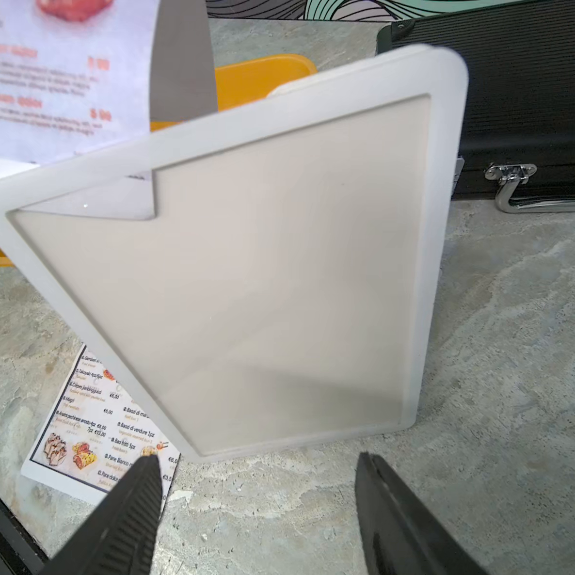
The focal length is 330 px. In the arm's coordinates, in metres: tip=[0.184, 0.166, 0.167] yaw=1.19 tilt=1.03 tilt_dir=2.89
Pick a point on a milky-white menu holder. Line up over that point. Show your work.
Milky-white menu holder: pixel (250, 308)
Going straight down, the gripper lands at: (296, 493)
Offset right in the picture ~ -0.005 m
Offset up in the picture ~ 0.065 m
Picture right, in the arm's axes = (cos(yaw), sin(yaw)) = (cos(1.19), sin(1.19)) = (0.372, 0.928)
Picture up, in the arm's axes = (-sin(yaw), cos(yaw)) = (-0.928, 0.372)
Move = offset right * picture right + offset up * picture up = -0.005 * (0.372, 0.928) + 0.065 * (-0.928, 0.372) = (-0.062, 0.020) m
Goal = tip + move = (0.184, 0.166) + (-0.062, 0.020) = (0.122, 0.186) m
Length of the move = sqrt((-0.062)**2 + 0.020**2) = 0.065 m
Lined up to begin with (within 0.02 m)? 0.065 >= 0.02, so no
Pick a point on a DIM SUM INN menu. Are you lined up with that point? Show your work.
DIM SUM INN menu: pixel (98, 433)
Going straight down, the gripper lands at: (296, 493)
Offset right in the picture ~ -0.166 m
Offset up in the picture ~ 0.040 m
Picture right, in the arm's axes = (cos(yaw), sin(yaw)) = (cos(1.19), sin(1.19)) = (0.372, 0.928)
Picture up, in the arm's axes = (-sin(yaw), cos(yaw)) = (-0.928, 0.372)
Move = offset right * picture right + offset up * picture up = -0.166 * (0.372, 0.928) + 0.040 * (-0.928, 0.372) = (-0.099, -0.139) m
Goal = tip + move = (0.184, 0.166) + (-0.099, -0.139) = (0.085, 0.027) m
Length of the move = sqrt((-0.099)**2 + (-0.139)**2) = 0.171 m
Lined up (within 0.02 m)? 0.171 >= 0.02, so no
